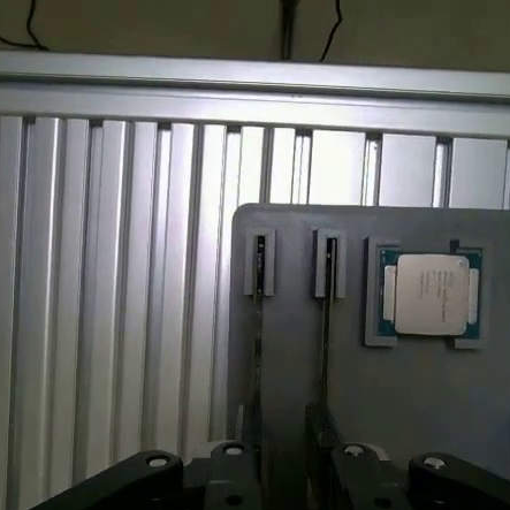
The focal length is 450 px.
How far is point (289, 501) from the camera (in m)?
0.253
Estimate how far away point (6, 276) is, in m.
0.265
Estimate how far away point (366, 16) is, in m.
1.065
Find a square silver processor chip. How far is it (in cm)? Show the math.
Pixel: (433, 282)
Edge pixels: (430, 333), (432, 254)
Apparent span = √((432 - 430)² + (333 - 254)²) = 79 px
Real span ≈ 4.1 cm
Distance = focal length × real span / apparent span = 450 × 4.1 / 79 = 23.4 cm
